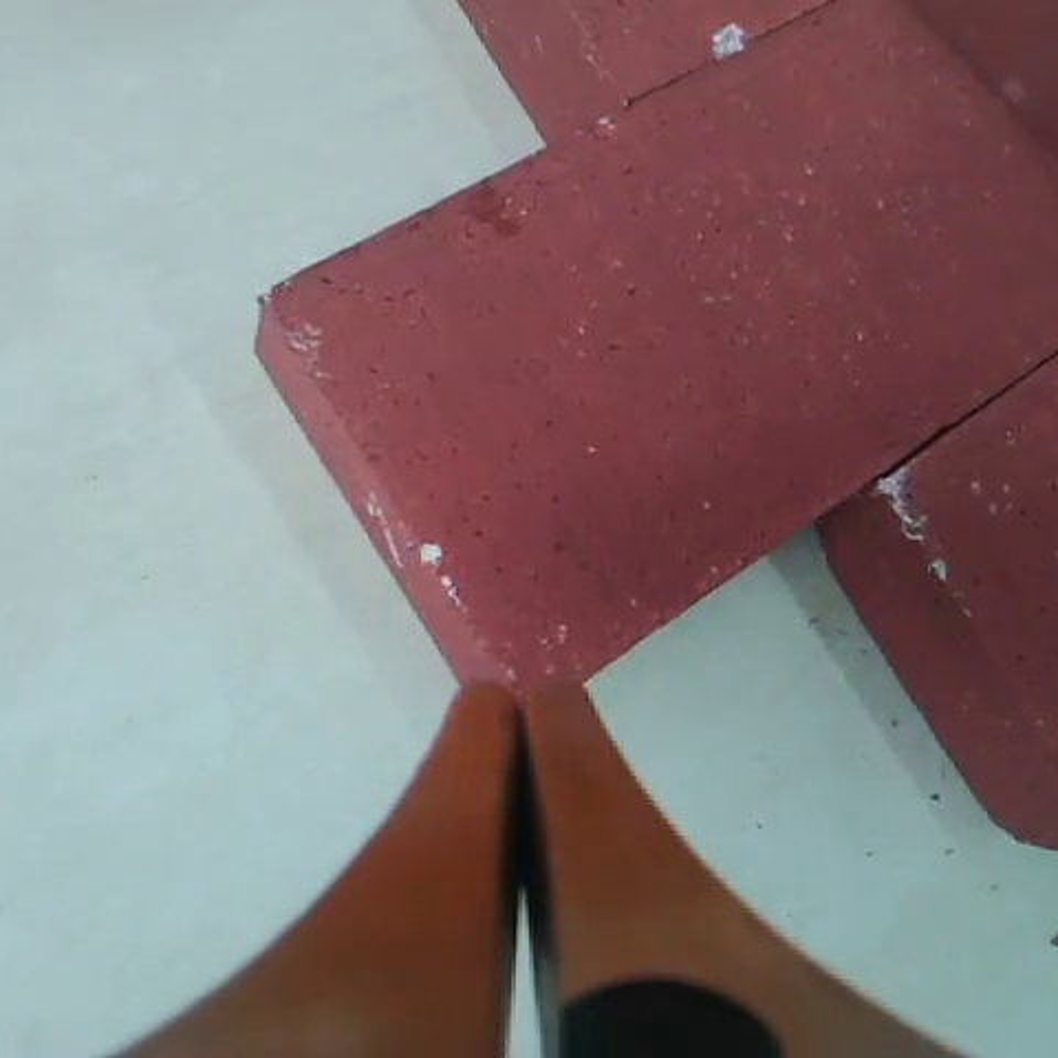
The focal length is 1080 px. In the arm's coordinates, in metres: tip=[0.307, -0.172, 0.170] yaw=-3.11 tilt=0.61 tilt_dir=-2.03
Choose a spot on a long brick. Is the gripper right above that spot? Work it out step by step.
Long brick: at (571, 56)
Spot straight below the gripper: (303, 709)
Error right in the picture ≈ 0.064 m
Error up in the picture ≈ 0.178 m
Picture right, in the arm's axes = (cos(yaw), sin(yaw)) = (cos(-3.11), sin(-3.11)) = (-1.000, -0.032)
Picture up, in the arm's axes = (-sin(yaw), cos(yaw)) = (0.032, -1.000)
Move = error right * picture right + error up * picture up = 0.064 * (-1.000, -0.032) + 0.178 * (0.032, -1.000) = (-0.058, -0.180) m
Goal = tip + move = (0.307, -0.172) + (-0.058, -0.180) = (0.249, -0.352) m
Length of the move = sqrt((-0.058)^2 + (-0.180)^2) = 0.189 m
Lined up (within 0.02 m)? 0.189 >= 0.02, so no
